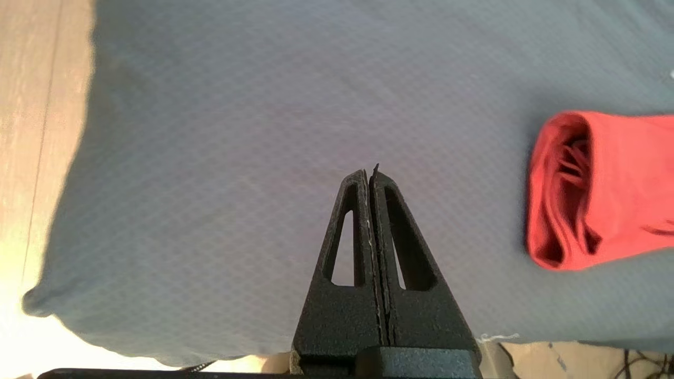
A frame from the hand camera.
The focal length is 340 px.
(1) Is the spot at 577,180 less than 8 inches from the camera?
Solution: no
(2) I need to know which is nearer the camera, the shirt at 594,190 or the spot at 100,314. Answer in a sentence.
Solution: The spot at 100,314 is nearer the lens.
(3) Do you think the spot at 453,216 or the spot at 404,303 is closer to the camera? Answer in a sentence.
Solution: That's the spot at 404,303.
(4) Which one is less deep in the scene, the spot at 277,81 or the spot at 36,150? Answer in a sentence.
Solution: The spot at 277,81 is nearer.
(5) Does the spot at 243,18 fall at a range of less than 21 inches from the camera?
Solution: yes
